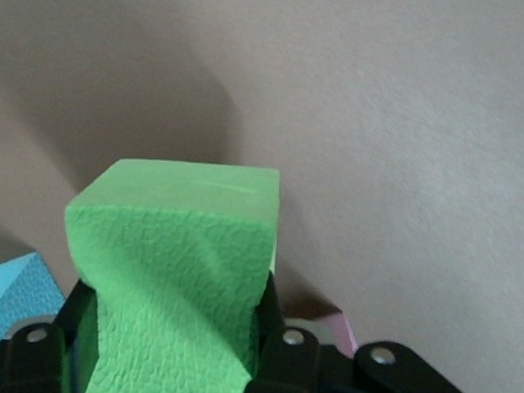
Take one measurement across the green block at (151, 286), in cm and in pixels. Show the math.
Actual size ≈ 4.9 cm
Opposite edges: (82, 279), (259, 297)
Apparent size = sqrt((259 - 82)^2 + (297 - 279)^2) = 178 px
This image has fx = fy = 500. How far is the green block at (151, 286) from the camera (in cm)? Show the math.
Depth = focal length * actual size / apparent size = 500 * 4.9 / 178 = 13.8 cm
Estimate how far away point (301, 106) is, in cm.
21.3
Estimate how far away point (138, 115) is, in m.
0.221
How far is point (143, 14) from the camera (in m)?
0.208
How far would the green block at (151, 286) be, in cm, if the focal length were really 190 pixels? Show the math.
Depth = focal length * actual size / apparent size = 190 * 4.9 / 178 = 5.2 cm
